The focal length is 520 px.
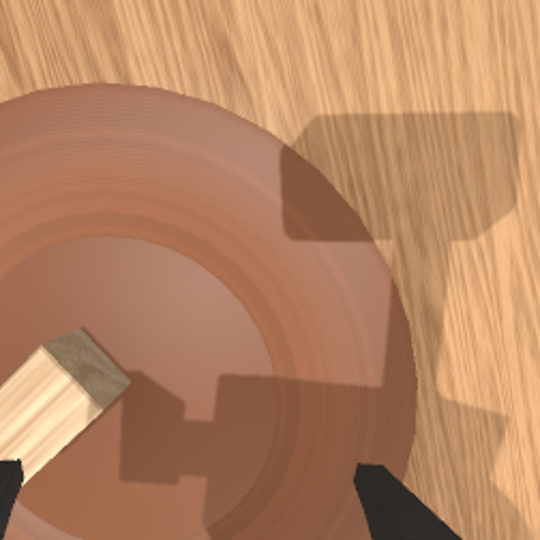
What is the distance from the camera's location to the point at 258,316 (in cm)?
20.6

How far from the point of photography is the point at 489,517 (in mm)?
214

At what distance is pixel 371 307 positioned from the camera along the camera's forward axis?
0.646 ft

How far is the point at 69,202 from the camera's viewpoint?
0.20 m

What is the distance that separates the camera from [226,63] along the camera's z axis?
8.18 inches

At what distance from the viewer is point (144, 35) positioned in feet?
0.68

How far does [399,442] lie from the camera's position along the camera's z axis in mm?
198
